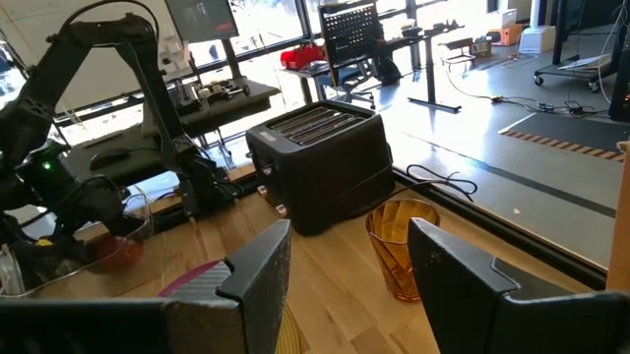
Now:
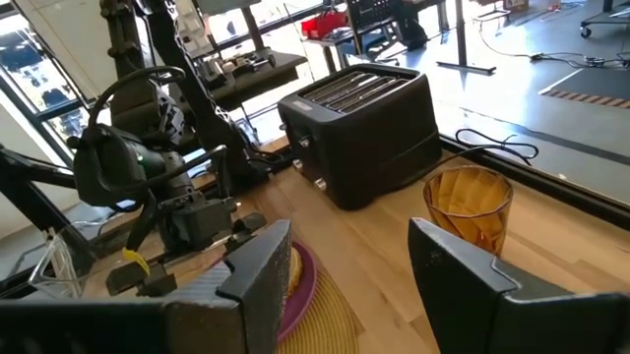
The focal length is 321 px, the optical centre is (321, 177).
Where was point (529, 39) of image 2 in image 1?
[490, 83]
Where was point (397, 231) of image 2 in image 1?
[347, 256]
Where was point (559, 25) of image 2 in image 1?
[517, 72]
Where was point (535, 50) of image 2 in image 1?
[496, 93]
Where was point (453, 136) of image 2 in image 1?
[405, 170]
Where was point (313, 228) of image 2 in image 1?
hidden
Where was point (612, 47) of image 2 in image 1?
[561, 96]
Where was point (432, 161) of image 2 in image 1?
[386, 192]
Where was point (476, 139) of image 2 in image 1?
[425, 174]
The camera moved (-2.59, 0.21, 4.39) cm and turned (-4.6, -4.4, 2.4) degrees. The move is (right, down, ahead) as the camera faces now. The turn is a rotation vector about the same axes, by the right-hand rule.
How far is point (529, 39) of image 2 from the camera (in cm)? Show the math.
Match in image 1: (490, 83)
Lens distortion: small
With the camera's turn undone = (490, 83) rotated by (4.6, 4.4, -2.4) degrees = (523, 41)
Shift in x = 523 - 529 = -6 px, too small to triangulate
Depth: about 338.8 cm
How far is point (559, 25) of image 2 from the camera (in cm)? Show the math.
Match in image 1: (517, 72)
Lens distortion: small
With the camera's turn undone = (517, 72) rotated by (4.6, 4.4, -2.4) degrees = (554, 27)
Shift in x = 554 - 559 = -5 px, too small to triangulate
Depth: about 349.3 cm
